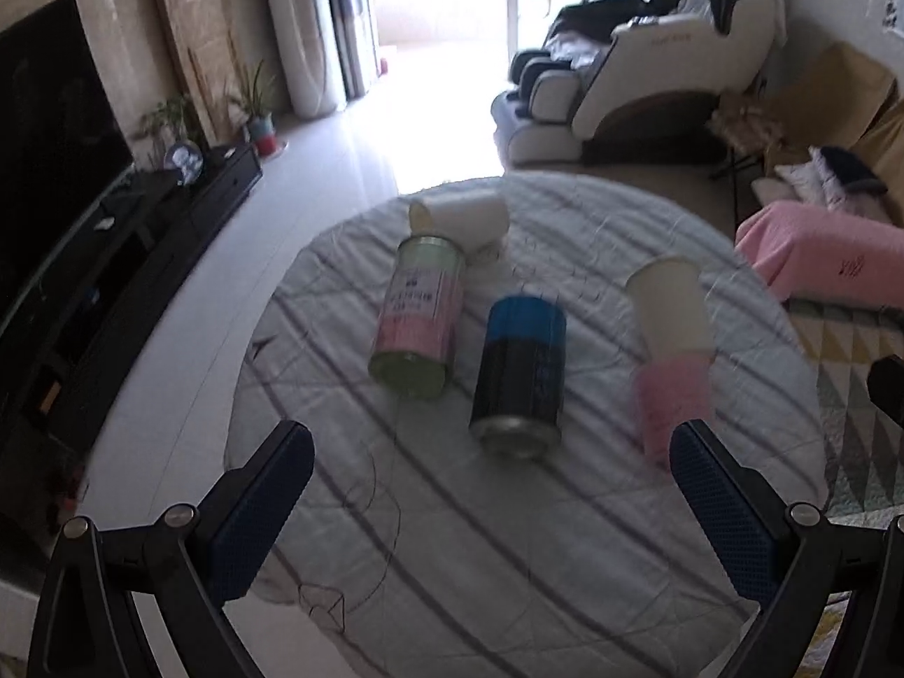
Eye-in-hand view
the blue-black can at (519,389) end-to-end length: 12.1 cm
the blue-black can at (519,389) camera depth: 28.1 cm
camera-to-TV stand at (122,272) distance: 115.3 cm
